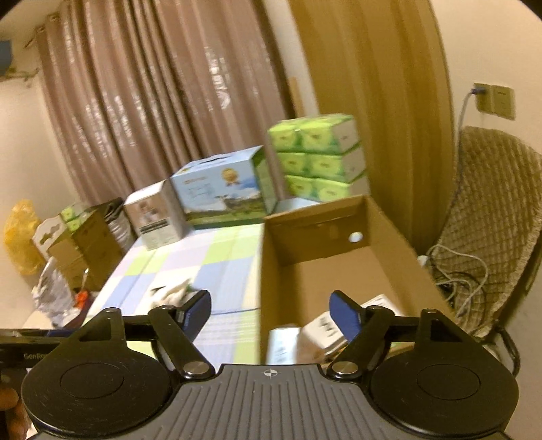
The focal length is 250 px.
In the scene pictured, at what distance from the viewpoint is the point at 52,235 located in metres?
1.249

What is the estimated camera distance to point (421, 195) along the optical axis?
842 millimetres

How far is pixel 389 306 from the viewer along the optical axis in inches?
14.17

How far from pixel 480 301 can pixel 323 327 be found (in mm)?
643

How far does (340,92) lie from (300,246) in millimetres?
495

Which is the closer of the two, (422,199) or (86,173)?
(422,199)

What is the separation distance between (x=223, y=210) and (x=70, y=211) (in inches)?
49.95

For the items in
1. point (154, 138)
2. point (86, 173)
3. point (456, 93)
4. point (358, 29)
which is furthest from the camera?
point (86, 173)

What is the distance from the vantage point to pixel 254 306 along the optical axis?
493mm

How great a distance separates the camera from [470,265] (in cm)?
65.0

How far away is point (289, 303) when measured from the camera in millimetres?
471

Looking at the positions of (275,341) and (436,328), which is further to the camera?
(275,341)

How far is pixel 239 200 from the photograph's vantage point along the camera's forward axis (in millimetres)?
736

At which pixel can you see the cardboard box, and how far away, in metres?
[339, 271], 0.509 metres

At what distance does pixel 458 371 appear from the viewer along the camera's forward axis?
46mm

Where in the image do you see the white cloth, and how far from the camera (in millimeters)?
(176, 291), 521 millimeters

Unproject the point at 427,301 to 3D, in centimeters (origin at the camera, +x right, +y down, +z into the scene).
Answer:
(19.9, 8.6, 27.1)

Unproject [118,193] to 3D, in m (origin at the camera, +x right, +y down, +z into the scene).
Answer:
(-1.190, -0.320, 1.702)

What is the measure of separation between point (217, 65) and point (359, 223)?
1.345 m
